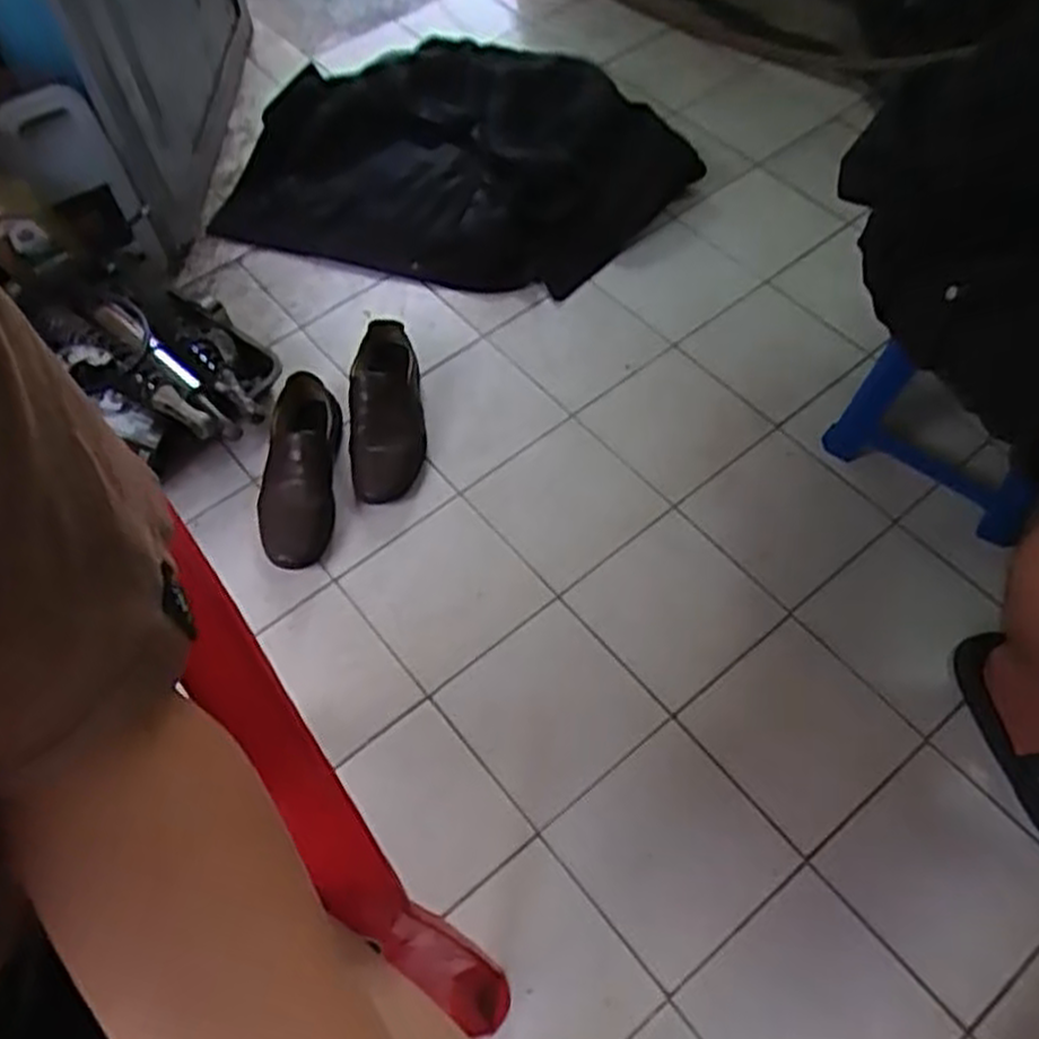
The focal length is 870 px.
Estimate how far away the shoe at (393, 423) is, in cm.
120.0
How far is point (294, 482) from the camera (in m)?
1.103
